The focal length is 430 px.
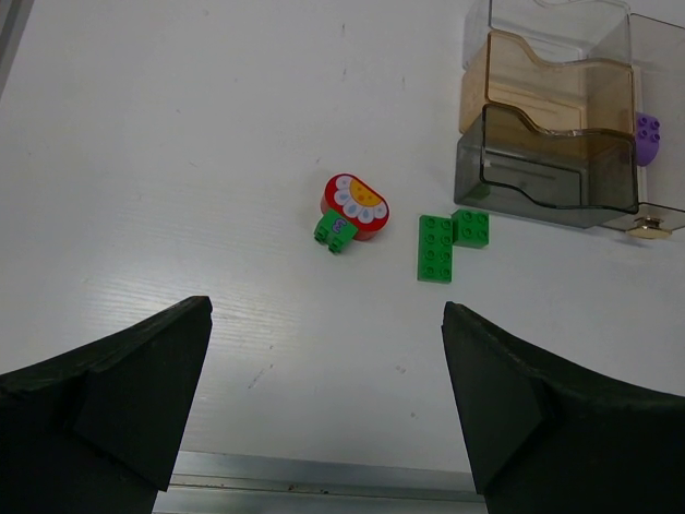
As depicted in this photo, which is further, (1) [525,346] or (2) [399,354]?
(2) [399,354]

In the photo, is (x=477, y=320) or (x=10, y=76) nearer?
(x=477, y=320)

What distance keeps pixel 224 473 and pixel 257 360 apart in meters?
0.09

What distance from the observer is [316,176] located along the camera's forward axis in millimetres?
415

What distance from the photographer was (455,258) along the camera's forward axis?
42.1 centimetres

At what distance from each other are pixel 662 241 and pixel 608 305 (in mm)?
108

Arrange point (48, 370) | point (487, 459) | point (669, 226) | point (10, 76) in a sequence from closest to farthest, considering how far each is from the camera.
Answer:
point (48, 370)
point (487, 459)
point (10, 76)
point (669, 226)

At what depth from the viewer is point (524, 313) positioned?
420 mm

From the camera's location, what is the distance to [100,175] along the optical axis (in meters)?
0.38

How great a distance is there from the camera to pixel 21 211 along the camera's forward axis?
360mm

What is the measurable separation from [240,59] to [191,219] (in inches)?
6.87

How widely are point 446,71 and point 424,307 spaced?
263 millimetres

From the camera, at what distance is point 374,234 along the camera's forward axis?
39.8 centimetres

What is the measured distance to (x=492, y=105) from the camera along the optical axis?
1.290ft

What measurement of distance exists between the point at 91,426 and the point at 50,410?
0.01 m

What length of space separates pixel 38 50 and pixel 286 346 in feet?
1.17

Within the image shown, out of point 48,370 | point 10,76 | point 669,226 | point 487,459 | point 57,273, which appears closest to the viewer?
point 48,370

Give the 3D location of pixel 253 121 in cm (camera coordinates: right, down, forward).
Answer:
(-8.6, -13.1, 41.7)

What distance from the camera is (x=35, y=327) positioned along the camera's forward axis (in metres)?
0.34

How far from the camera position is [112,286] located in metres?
0.36

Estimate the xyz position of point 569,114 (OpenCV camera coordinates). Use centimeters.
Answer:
(26.0, -16.3, 48.7)

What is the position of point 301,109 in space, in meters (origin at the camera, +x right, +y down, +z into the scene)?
(-0.041, -0.147, 0.428)

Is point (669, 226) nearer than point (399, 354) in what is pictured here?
No
